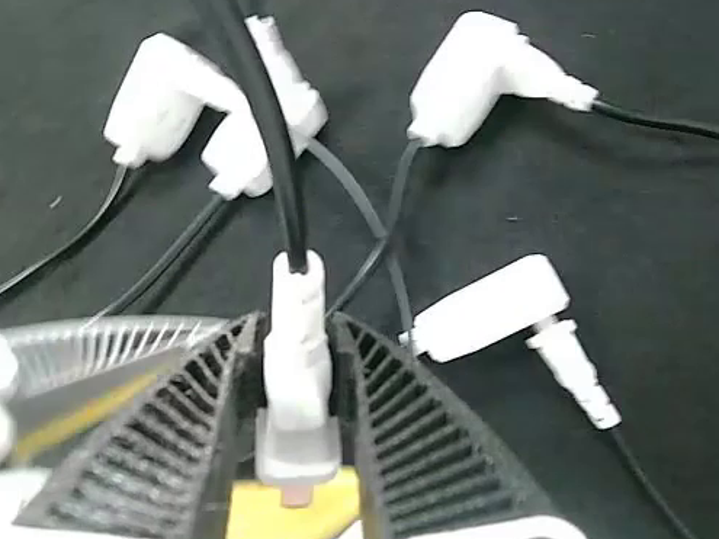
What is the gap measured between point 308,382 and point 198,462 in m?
0.033

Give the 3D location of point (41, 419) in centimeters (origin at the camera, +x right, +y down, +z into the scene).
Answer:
(-7.9, 3.7, 16.3)

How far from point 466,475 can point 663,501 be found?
165 millimetres

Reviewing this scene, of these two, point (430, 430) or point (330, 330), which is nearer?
point (430, 430)

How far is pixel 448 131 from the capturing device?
271 mm

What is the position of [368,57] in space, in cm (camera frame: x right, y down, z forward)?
(0.4, -9.9, 30.5)

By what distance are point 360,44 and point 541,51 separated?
0.270 feet

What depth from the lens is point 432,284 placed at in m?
0.264

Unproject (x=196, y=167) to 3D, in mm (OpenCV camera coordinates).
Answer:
(-76, -47, 303)

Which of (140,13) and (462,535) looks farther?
(140,13)

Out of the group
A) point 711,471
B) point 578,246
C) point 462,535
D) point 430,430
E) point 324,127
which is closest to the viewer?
point 462,535

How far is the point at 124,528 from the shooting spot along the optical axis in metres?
0.080

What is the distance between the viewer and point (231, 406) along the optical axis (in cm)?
11.0

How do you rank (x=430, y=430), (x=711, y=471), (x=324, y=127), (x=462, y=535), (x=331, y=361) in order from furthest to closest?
1. (x=324, y=127)
2. (x=711, y=471)
3. (x=331, y=361)
4. (x=430, y=430)
5. (x=462, y=535)

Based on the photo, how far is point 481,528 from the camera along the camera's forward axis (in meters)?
0.081

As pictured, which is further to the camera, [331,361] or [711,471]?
[711,471]

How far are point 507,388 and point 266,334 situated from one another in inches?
5.68

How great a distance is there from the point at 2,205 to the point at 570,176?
265mm

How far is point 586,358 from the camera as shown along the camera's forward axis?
244 mm

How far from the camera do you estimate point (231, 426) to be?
0.352 feet

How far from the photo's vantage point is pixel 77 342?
176 mm

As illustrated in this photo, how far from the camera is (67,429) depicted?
170 millimetres

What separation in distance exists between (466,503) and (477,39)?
218mm
